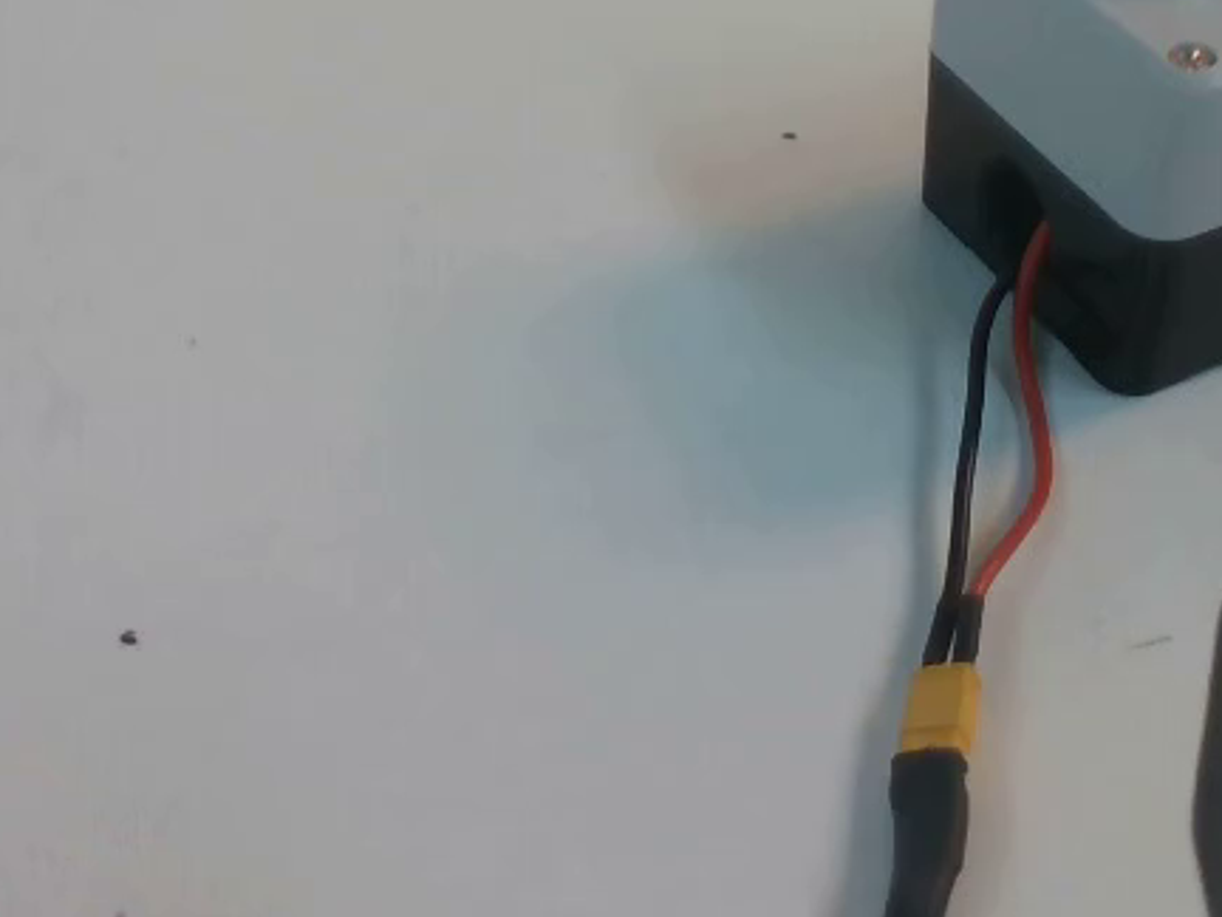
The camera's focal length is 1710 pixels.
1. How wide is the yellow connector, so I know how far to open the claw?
About 1.0 centimetres.
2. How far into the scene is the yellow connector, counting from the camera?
About 24.7 centimetres.
